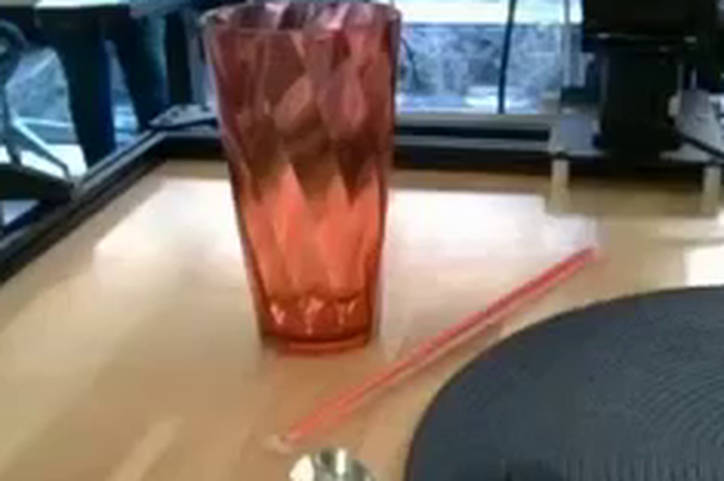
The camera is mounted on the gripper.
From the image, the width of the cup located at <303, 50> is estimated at 7.7 cm.
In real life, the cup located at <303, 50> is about 17.4 cm long.
